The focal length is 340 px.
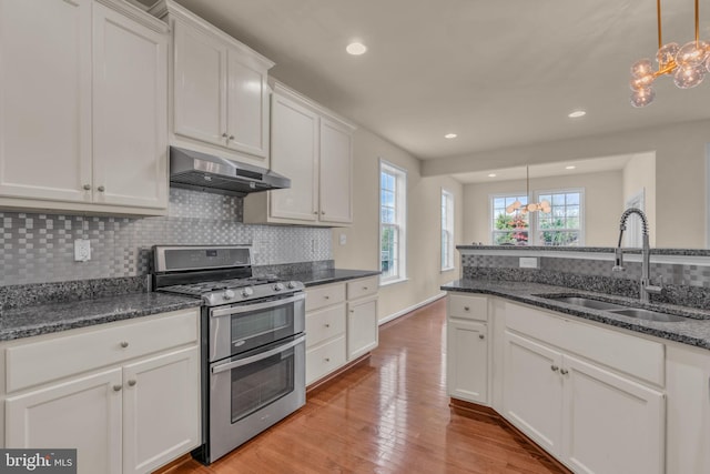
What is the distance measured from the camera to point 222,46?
2246 mm

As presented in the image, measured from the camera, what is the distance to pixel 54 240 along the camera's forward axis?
1799 mm

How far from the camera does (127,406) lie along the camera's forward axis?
157 cm

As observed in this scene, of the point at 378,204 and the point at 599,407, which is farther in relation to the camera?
the point at 378,204

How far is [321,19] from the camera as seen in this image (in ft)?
7.49

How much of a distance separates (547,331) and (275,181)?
1970mm

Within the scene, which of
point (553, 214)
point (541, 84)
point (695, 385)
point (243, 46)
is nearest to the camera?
point (695, 385)

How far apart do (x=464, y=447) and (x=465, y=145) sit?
4358mm

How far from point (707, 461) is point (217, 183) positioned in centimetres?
273

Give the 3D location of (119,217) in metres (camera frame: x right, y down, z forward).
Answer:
(-1.40, -0.12, 2.02)

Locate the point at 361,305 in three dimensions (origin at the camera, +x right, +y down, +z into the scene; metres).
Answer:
(0.06, 0.67, 3.33)

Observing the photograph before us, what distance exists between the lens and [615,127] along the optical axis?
4352 mm

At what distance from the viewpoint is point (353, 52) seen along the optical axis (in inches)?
106

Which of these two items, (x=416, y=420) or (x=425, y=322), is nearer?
(x=416, y=420)

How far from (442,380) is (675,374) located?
75.5 inches

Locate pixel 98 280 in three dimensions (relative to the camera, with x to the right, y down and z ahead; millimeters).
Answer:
(-1465, 247, 1938)

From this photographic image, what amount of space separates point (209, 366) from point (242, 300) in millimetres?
394

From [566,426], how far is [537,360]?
334 millimetres

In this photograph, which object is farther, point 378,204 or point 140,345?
point 378,204

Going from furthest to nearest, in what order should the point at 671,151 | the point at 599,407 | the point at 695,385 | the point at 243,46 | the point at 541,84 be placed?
the point at 671,151, the point at 541,84, the point at 243,46, the point at 599,407, the point at 695,385

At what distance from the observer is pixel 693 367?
48.9 inches

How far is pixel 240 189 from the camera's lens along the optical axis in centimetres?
259

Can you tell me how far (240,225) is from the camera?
2797mm
